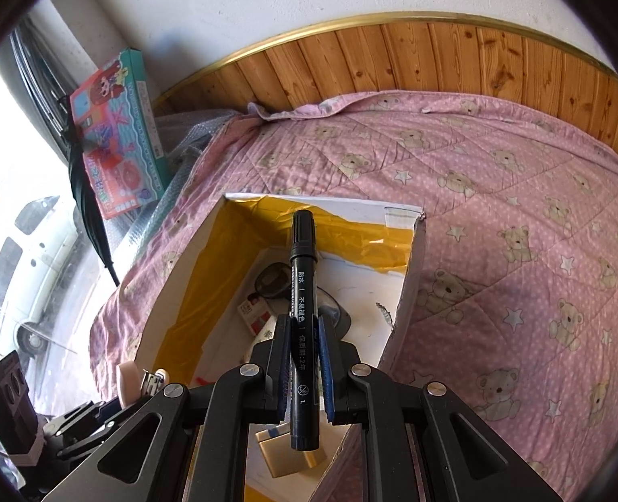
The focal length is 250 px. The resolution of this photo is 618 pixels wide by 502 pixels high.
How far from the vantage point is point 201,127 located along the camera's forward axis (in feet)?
1.692

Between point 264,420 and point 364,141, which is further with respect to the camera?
point 364,141

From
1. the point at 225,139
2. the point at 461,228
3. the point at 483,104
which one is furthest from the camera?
the point at 225,139

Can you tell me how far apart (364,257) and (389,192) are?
0.130 m

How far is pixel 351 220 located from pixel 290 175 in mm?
239

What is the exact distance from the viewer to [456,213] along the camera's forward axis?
29.1 cm

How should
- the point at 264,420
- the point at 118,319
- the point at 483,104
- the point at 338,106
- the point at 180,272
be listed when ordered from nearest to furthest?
the point at 264,420 < the point at 180,272 < the point at 483,104 < the point at 118,319 < the point at 338,106

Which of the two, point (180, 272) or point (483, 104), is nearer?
point (180, 272)

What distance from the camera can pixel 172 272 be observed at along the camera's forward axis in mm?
240

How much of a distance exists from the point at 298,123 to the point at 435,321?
0.516 metres

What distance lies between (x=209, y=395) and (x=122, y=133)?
748mm

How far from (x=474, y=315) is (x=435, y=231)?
0.119m

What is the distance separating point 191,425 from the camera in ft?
0.188

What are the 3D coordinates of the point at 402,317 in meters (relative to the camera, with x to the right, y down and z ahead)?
(0.060, 0.042, 0.148)

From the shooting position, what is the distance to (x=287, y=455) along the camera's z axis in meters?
0.167

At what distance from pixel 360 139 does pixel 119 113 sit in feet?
2.108

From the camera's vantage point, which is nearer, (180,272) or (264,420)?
(264,420)

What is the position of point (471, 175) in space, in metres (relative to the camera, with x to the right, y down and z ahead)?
(0.252, -0.118, 0.313)

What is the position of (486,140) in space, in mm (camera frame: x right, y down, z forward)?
(326, -203, 334)

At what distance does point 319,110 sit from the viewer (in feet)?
1.660

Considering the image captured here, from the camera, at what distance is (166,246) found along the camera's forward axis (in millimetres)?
456

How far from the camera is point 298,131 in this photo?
0.521 m

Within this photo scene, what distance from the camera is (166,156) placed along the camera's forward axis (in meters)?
0.585
